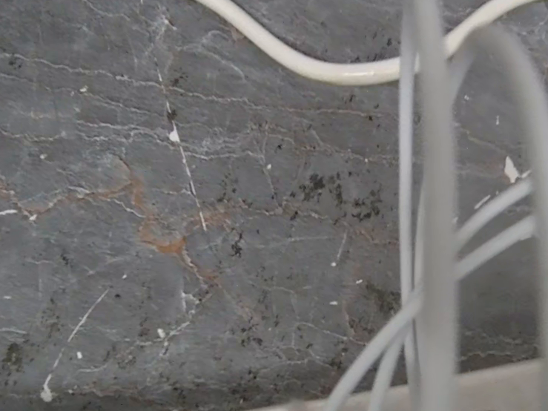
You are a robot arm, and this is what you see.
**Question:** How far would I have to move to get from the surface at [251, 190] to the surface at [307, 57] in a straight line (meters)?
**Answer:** 0.054 m

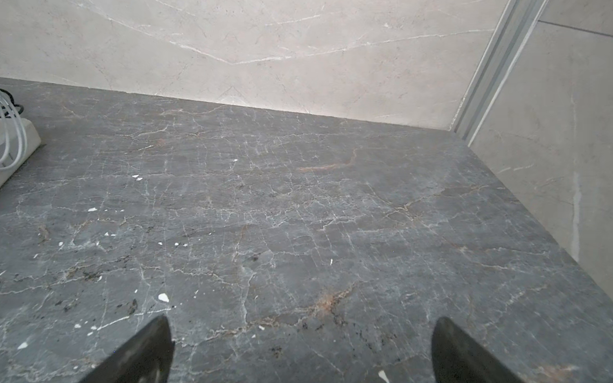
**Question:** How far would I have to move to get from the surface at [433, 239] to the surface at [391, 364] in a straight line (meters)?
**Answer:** 0.133 m

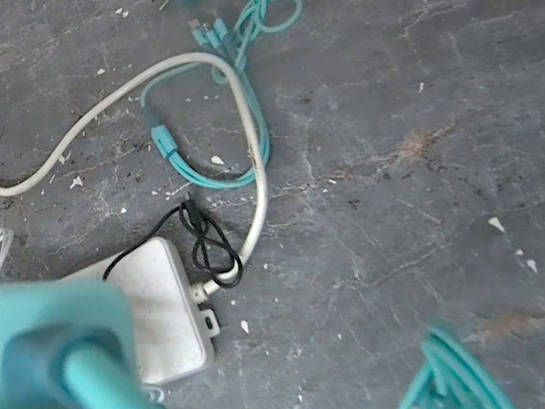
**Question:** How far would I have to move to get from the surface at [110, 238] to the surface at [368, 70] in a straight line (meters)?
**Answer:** 0.211 m

